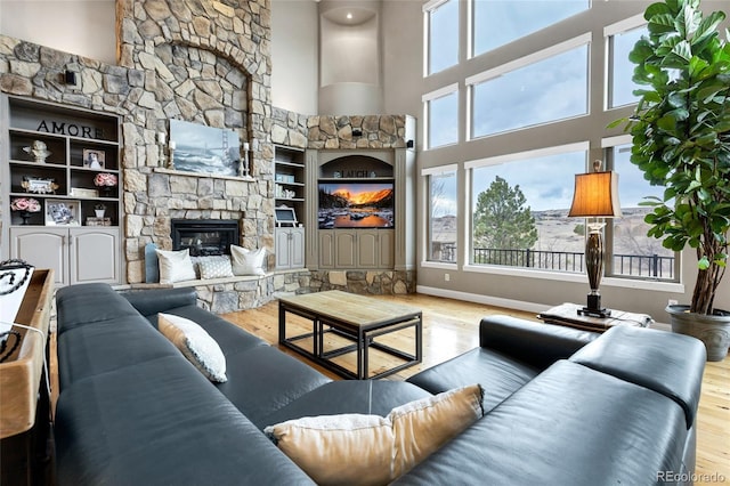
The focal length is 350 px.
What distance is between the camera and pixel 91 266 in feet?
13.8

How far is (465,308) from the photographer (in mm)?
5008

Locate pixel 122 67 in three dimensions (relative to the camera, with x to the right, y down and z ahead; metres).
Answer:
(-3.00, -2.17, 4.38)

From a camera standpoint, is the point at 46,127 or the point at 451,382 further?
the point at 46,127

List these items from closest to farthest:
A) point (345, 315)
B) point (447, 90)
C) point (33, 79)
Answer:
point (345, 315), point (33, 79), point (447, 90)

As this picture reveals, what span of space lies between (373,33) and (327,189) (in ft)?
10.6

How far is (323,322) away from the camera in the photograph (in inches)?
113

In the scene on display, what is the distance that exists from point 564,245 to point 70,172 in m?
6.21

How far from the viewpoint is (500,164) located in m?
5.20

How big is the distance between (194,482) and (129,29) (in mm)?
5591

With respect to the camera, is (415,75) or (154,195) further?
(415,75)

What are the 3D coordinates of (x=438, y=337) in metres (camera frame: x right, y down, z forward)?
(0.78, 1.00, 3.75)

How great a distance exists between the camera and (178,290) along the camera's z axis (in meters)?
2.92

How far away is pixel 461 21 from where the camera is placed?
218 inches

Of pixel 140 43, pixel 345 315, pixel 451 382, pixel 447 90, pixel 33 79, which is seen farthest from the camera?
pixel 447 90

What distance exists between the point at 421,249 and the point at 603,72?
11.4 feet

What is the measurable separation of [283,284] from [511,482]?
216 inches

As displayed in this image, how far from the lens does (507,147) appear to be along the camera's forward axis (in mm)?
5023

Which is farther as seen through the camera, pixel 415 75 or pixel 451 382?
pixel 415 75

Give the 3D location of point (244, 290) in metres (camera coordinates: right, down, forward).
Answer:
(-1.70, 0.67, 5.00)

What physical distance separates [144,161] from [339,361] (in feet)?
11.9

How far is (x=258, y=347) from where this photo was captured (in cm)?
208

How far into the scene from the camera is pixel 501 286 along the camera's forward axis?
5086 millimetres
